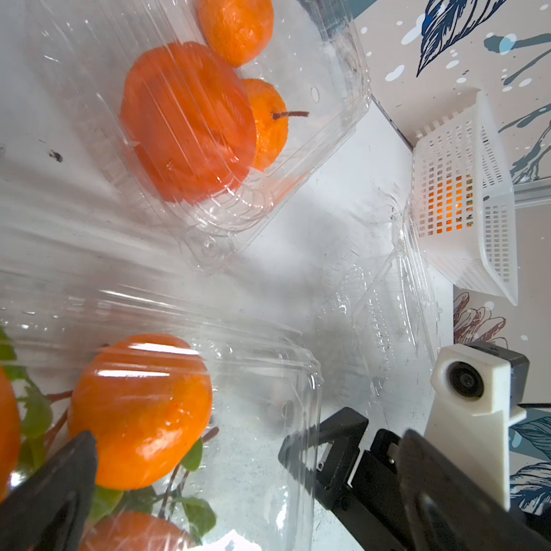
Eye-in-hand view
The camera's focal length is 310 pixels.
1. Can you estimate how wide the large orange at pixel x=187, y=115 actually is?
roughly 6 centimeters
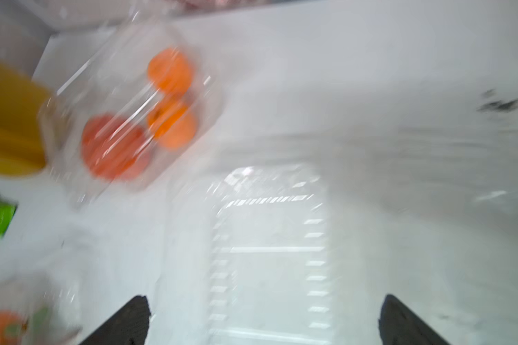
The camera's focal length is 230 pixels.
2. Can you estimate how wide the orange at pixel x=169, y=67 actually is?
roughly 6 centimeters
